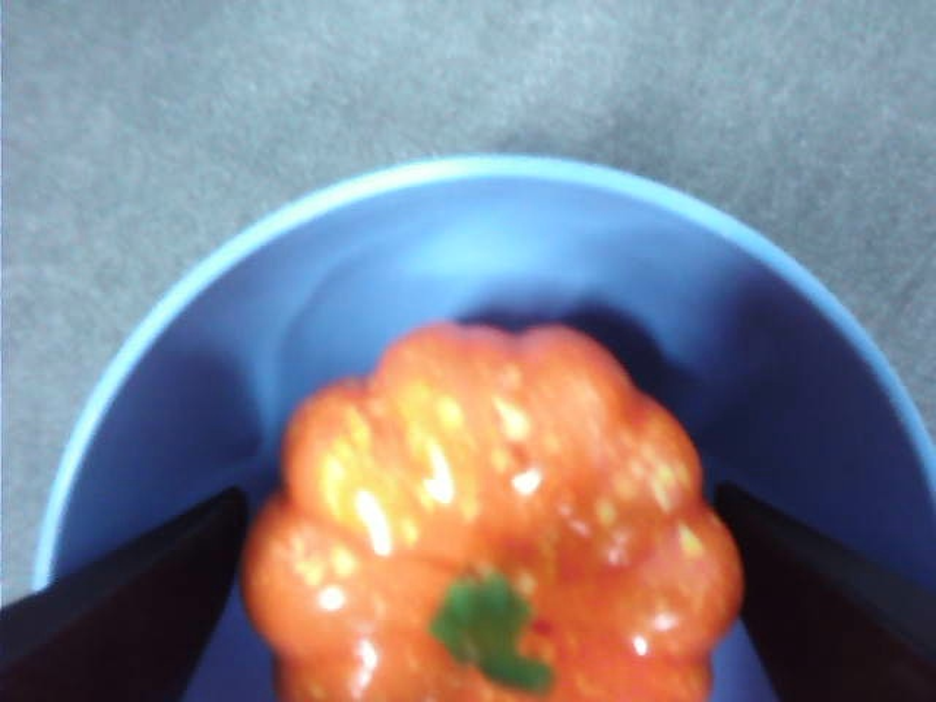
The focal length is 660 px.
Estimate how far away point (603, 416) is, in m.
0.099
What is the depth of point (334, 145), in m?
0.157
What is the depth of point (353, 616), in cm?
9.2
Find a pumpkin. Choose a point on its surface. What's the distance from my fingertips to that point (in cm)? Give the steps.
Where the fingertips would meet: pixel (485, 507), depth ≈ 12.3 cm
Pumpkin: pixel (490, 512), depth ≈ 9.4 cm
Ahead = object depth − fingertip depth = 9.4 − 12.3 = -2.9 cm
Right of the fingertips ≈ 0.1 cm
Down from the fingertips ≈ -0.6 cm
Total distance = √(ahead² + right² + down²) = √((-2.9)² + 0.1² + (-0.6)²) = 3.0 cm
